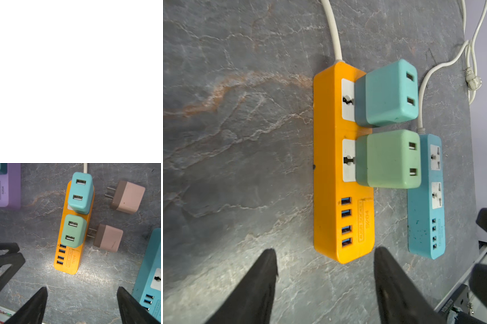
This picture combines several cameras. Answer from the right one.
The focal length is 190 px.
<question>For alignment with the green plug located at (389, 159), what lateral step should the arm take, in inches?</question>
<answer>From here, 2.0in right.</answer>
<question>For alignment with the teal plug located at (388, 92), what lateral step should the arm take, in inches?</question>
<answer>From here, 2.1in right.</answer>
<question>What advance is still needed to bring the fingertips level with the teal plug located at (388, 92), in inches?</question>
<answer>Close to 3.4in.</answer>
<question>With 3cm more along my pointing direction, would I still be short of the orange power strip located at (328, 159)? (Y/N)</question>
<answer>Y.</answer>
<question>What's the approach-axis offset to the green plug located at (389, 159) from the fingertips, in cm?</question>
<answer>Looks like 6.3cm.</answer>
